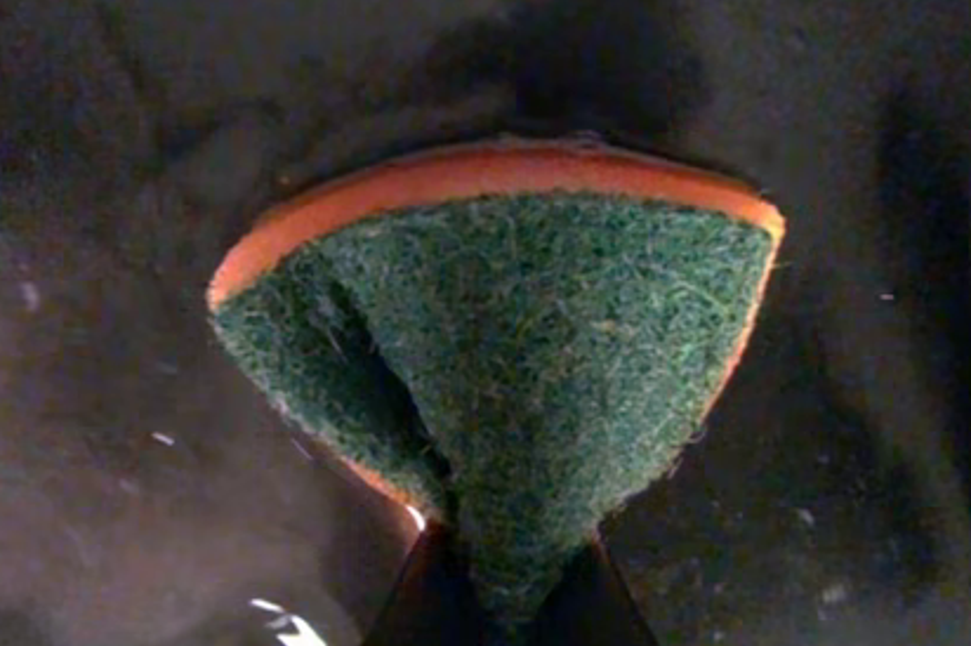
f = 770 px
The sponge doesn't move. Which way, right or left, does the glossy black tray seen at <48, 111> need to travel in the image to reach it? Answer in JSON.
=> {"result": "right"}
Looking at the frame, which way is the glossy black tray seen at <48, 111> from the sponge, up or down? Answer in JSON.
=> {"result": "up"}
